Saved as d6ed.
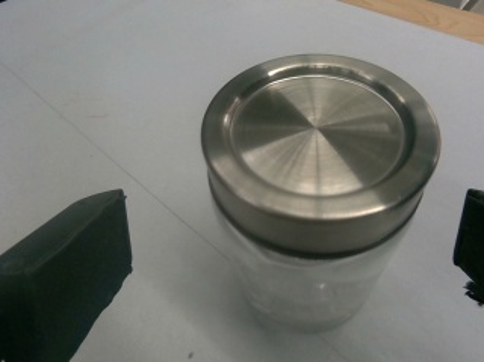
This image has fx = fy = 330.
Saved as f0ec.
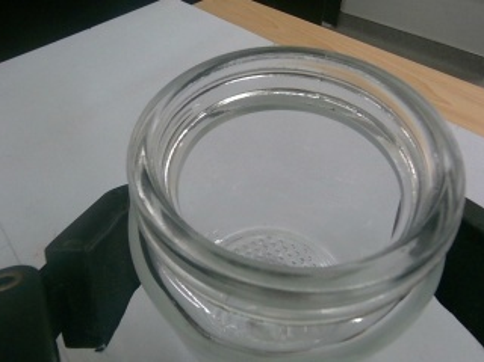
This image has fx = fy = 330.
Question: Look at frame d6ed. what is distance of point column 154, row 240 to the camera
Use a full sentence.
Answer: The range from the camera to point column 154, row 240 is 202 mm.

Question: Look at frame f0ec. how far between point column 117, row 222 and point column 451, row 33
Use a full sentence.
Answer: Point column 117, row 222 and point column 451, row 33 are 1927 mm apart.

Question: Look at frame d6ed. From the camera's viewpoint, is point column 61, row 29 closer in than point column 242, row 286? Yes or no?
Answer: no

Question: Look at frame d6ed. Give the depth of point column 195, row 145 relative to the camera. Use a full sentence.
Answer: The distance between the lens and point column 195, row 145 is 249 mm.

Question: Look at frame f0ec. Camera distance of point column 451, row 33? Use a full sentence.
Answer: The camera's distance to point column 451, row 33 comes out to 1540 mm.

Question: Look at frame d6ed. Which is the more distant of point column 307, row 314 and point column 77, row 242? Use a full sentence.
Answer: Between point column 307, row 314 and point column 77, row 242, the object deeper in the scene is point column 307, row 314.

